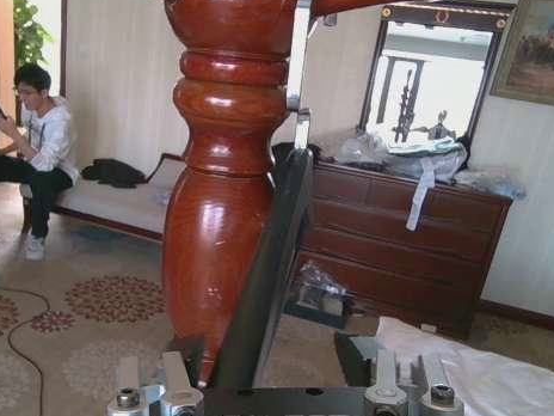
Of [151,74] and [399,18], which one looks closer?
[399,18]

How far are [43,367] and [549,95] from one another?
314.0cm

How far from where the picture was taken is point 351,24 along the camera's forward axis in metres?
3.147

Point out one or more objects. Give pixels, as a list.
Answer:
- thin black bar [268,257]

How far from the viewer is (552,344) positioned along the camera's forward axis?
302.0 cm

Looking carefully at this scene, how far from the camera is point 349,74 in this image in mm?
3206

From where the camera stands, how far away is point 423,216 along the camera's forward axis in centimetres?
281.7

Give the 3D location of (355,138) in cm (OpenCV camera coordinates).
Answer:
(47.0, -41.9, 292.6)

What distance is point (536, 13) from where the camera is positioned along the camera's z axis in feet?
9.486

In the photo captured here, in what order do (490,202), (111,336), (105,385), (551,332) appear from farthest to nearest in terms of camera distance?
(551,332), (490,202), (111,336), (105,385)

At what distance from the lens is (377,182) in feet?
9.353

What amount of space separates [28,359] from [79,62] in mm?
2582

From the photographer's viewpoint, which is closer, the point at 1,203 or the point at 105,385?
the point at 105,385

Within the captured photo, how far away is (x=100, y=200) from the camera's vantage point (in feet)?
10.202

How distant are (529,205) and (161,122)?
104.10 inches

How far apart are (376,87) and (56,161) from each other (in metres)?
2.106

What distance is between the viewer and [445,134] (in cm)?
311.1

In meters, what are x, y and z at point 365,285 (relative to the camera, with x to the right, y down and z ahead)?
(0.557, 0.488, 2.981)
